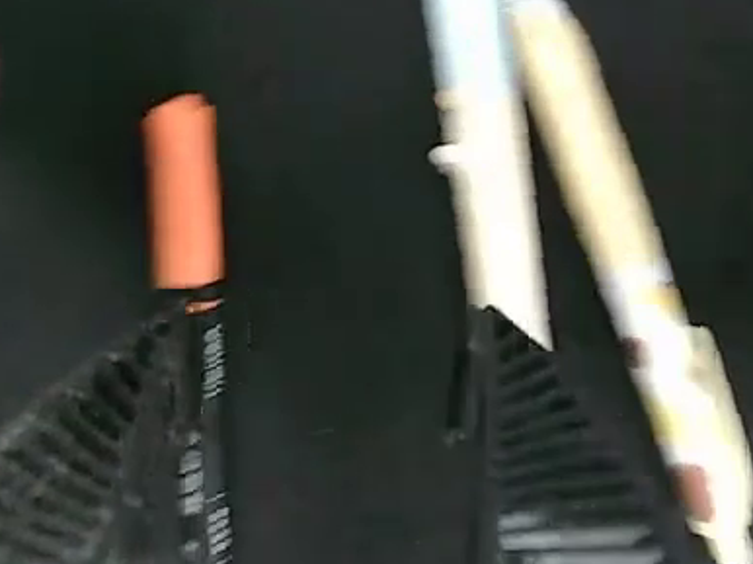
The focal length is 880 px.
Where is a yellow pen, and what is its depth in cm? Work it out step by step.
Location: (623, 264)
Edge pixels: (601, 292), (670, 265)
Apparent span = sqrt((670 - 601)^2 + (292 - 265)^2) = 74 px
Real span: about 1.9 cm
Depth = focal length * real span / apparent span = 880 * 1.9 / 74 = 22.6 cm
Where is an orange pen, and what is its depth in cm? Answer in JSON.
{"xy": [182, 196], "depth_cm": 19.6}
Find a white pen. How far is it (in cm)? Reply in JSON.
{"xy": [465, 51], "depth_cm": 21.2}
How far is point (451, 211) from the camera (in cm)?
21.4
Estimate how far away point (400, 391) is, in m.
0.213
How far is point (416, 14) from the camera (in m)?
0.213
